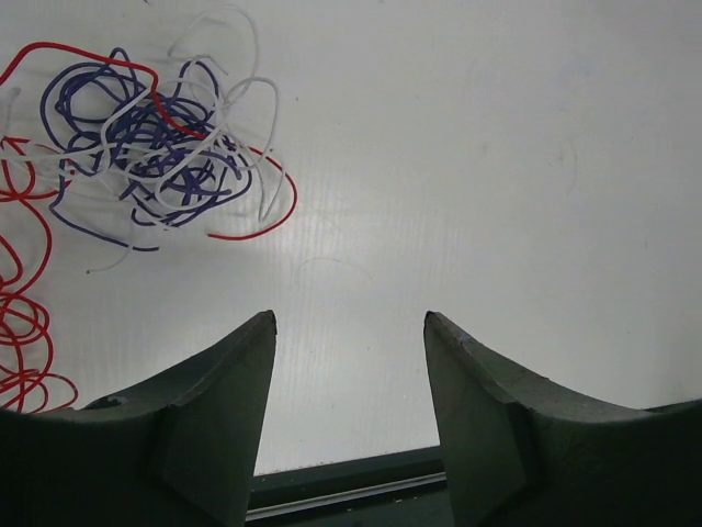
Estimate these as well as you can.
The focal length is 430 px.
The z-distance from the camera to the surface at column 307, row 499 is 30 cm.
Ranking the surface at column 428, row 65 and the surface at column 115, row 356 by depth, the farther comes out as the surface at column 428, row 65.
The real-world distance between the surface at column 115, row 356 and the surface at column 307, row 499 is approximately 16 cm.
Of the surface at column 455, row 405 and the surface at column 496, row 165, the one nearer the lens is the surface at column 455, row 405.
